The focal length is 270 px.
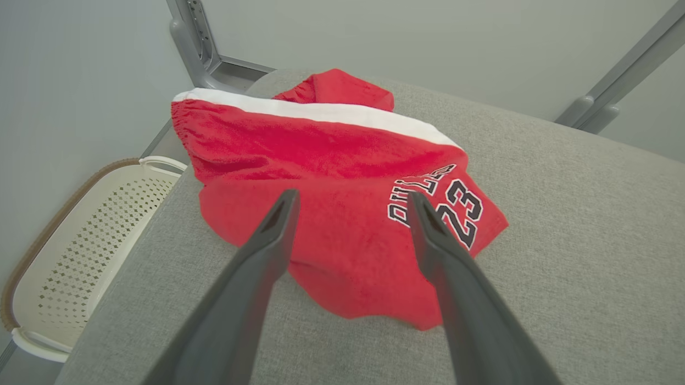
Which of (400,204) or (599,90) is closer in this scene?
(400,204)

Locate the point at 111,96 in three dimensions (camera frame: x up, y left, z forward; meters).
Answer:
(0.171, 0.411, 0.460)

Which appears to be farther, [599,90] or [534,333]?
[599,90]

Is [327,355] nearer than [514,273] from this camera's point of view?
Yes

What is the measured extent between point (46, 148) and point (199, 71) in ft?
1.212

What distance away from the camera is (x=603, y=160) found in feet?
0.986

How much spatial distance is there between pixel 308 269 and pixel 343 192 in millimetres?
47

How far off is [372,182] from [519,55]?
24.21 inches

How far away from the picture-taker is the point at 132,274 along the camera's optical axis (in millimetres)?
208

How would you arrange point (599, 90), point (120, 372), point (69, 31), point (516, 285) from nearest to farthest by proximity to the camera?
point (120, 372), point (516, 285), point (69, 31), point (599, 90)

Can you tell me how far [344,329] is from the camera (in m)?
0.186

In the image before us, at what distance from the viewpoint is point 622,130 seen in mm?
625

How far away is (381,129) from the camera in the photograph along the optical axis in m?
0.201

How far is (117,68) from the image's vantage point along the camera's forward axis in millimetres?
457

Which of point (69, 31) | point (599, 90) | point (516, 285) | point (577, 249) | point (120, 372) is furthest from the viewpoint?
point (599, 90)

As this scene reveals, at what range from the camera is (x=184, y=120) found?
8.51 inches

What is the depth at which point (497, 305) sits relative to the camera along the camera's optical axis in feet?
0.207

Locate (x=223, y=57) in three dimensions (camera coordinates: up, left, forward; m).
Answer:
(0.398, 0.350, 0.771)

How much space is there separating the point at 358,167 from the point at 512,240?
15.0 centimetres

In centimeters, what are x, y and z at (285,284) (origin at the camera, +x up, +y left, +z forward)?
(-6.7, 4.2, 19.8)

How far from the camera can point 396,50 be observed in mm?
625

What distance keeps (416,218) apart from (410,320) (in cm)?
6.3

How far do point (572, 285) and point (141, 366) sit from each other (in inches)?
12.71
